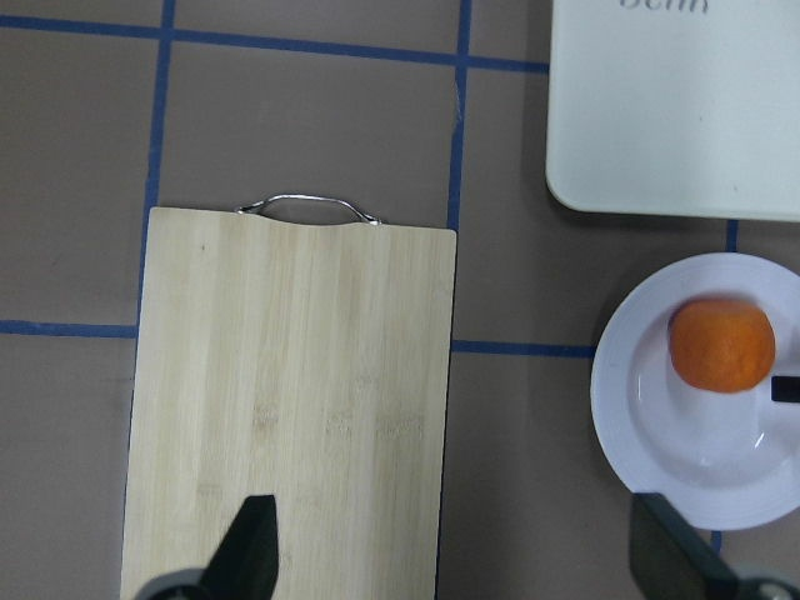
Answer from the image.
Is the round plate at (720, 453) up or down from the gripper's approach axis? Down
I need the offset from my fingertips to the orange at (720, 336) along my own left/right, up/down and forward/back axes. Right 222mm / up 3mm / forward 267mm
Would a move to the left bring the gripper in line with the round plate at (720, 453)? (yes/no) No
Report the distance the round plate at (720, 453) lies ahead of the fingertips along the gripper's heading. 301mm
